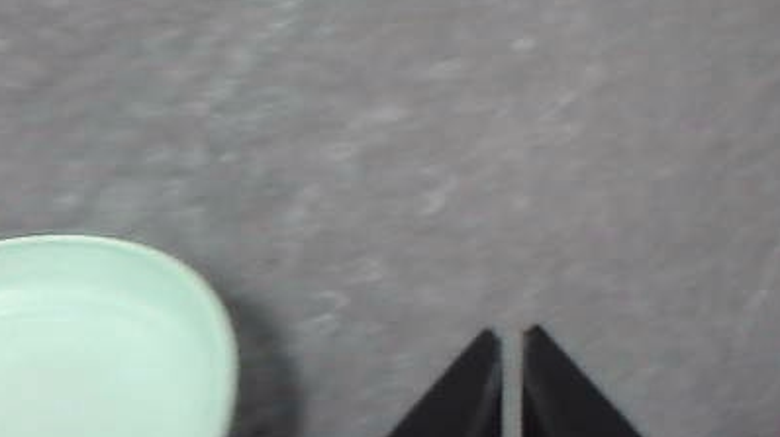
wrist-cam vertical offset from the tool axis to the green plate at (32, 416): Down by 4.5 inches.
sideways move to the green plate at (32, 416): Left by 6.1 inches.
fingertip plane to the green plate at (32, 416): 5.3 inches.
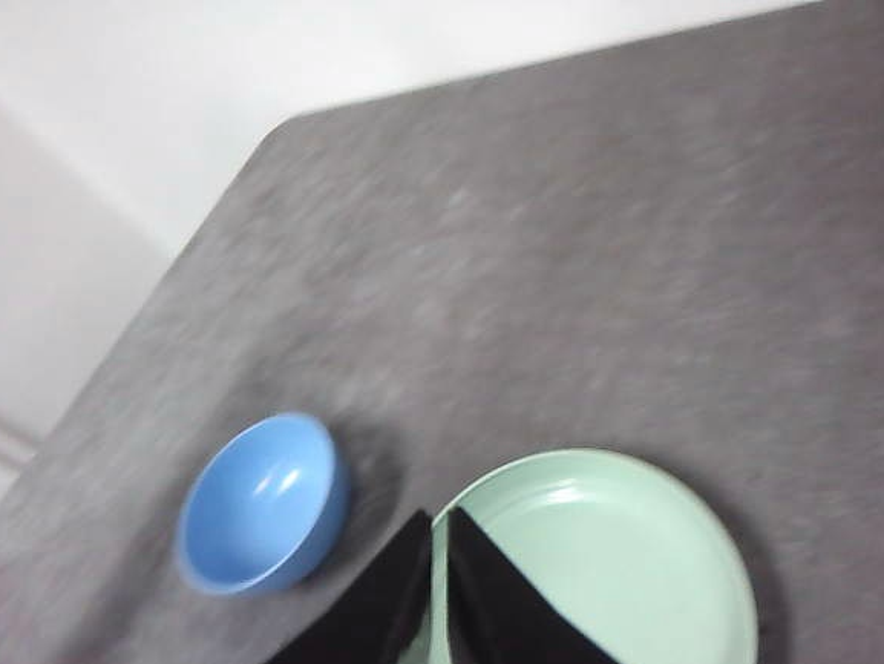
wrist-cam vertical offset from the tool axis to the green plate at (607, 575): Down by 7.1 inches.
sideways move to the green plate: Right by 3.8 inches.
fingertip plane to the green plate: 8.6 inches.
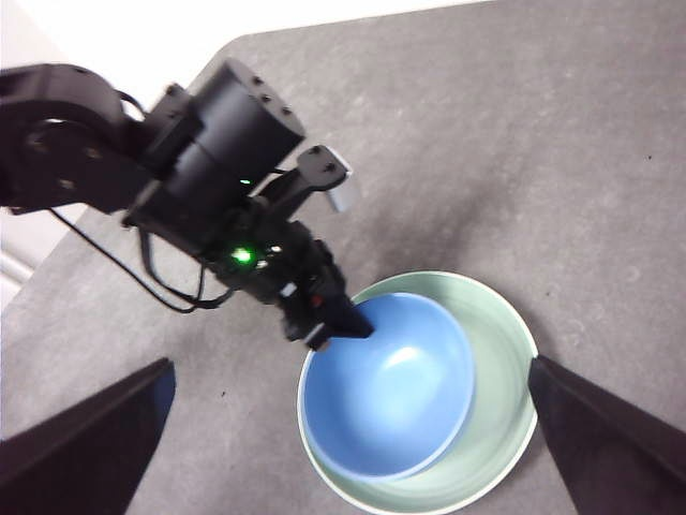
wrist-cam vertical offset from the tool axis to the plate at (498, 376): Down by 6.2 inches.
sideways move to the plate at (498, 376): Right by 4.6 inches.
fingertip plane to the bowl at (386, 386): 9.0 inches.
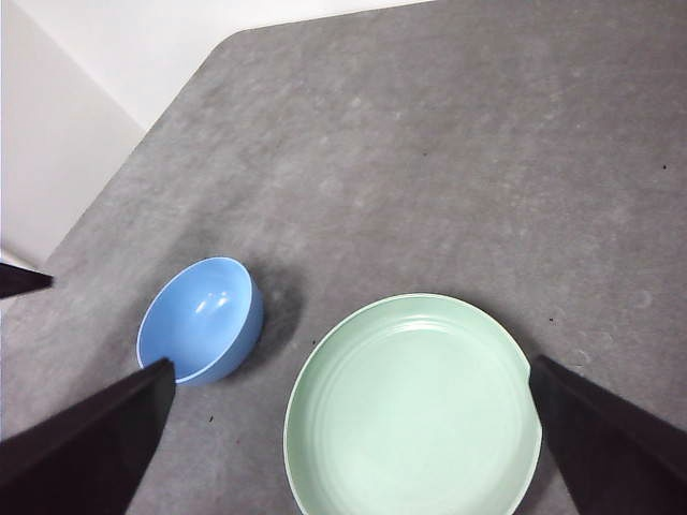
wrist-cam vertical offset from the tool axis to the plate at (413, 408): Down by 7.1 inches.
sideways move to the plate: Right by 1.9 inches.
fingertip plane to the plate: 8.3 inches.
